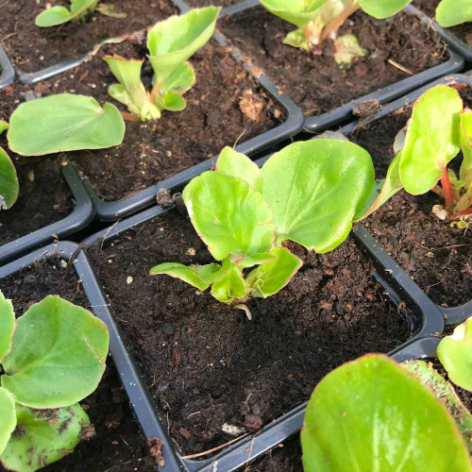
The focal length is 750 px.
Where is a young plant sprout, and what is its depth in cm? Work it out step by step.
Location: (271, 214)
Endpoints: (152, 275), (367, 154)
Span in the image = sqrt((367 - 152)^2 + (275 - 154)^2) = 247 px
True span ≈ 5.6 cm
Distance = focal length * true span / span in the image = 750 * 5.6 / 247 = 17.0 cm
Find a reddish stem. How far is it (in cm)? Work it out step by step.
Location: (447, 189)
Endpoints: (445, 167), (450, 209)
Span in the image = sqrt((450 - 445)^2 + (209 - 167)^2) = 42 px
True span ≈ 1.1 cm
Distance = focal length * true span / span in the image = 750 * 1.1 / 42 = 19.6 cm
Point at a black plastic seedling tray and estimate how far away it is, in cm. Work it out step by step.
Location: (294, 419)
Endpoints: (126, 385), (432, 303)
Span in the image = sqrt((432 - 126)^2 + (385 - 303)^2) = 317 px
True span ≈ 7.3 cm
Distance = focal length * true span / span in the image = 750 * 7.3 / 317 = 17.3 cm
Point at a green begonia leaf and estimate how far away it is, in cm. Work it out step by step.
Location: (64, 126)
Endpoints: (8, 129), (124, 122)
Span in the image = sqrt((124 - 8)^2 + (129 - 122)^2) = 116 px
True span ≈ 3.1 cm
Distance = focal length * true span / span in the image = 750 * 3.1 / 116 = 20.0 cm
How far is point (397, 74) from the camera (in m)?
0.24
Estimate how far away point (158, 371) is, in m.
0.17
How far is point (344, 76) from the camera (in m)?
0.24
